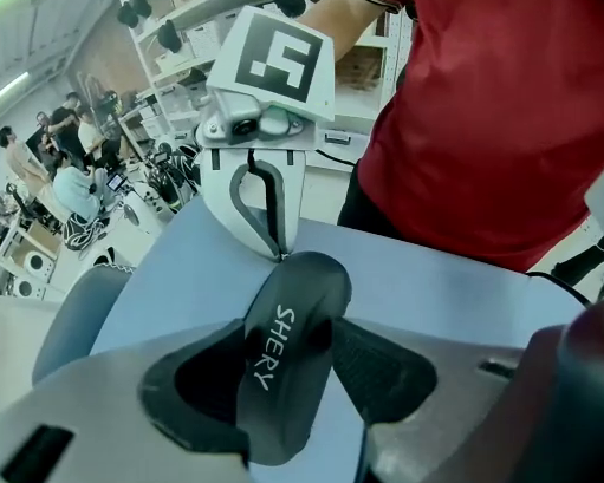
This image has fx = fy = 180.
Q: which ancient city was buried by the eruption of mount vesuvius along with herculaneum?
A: pompeii
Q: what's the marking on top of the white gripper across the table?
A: a black and white square marker
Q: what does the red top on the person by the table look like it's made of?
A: it looks like it's made of fabric.
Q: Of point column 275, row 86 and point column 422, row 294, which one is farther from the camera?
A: Point column 422, row 294
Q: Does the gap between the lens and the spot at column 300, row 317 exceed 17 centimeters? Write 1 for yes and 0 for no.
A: 0
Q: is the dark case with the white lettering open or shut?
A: shut
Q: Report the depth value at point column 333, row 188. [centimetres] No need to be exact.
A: Approximately 135 centimeters
